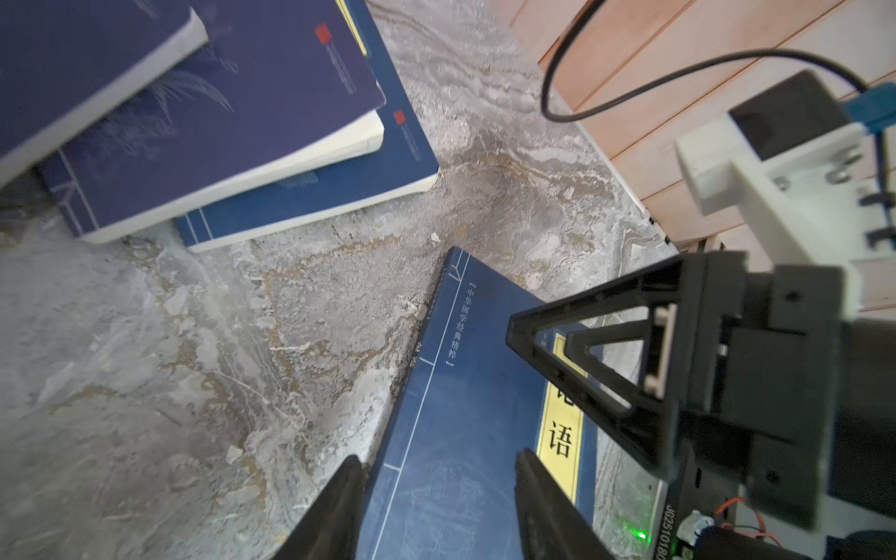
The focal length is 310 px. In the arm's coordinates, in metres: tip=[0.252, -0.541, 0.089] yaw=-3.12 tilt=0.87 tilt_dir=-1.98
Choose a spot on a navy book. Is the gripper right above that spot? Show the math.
Navy book: at (477, 407)
Going straight down, the gripper lands at: (381, 438)
Gap right in the image ≈ 0.053 m
Gap up in the image ≈ 0.012 m
Image right, in the arm's axes = (cos(yaw), sin(yaw)) = (cos(-3.12), sin(-3.12)) = (-1.000, -0.022)
Image up, in the arm's axes = (-sin(yaw), cos(yaw)) = (0.022, -1.000)
Move = gap right · image right + gap up · image up = 0.053 · (-1.000, -0.022) + 0.012 · (0.022, -1.000) = (-0.053, -0.013) m
New position = tip + move = (0.252, -0.541) + (-0.053, -0.013) = (0.199, -0.554) m
Length of the move = √((-0.053)² + (-0.013)²) = 0.055 m
Lined up (within 0.02 m)? 0.055 ≥ 0.02, so no
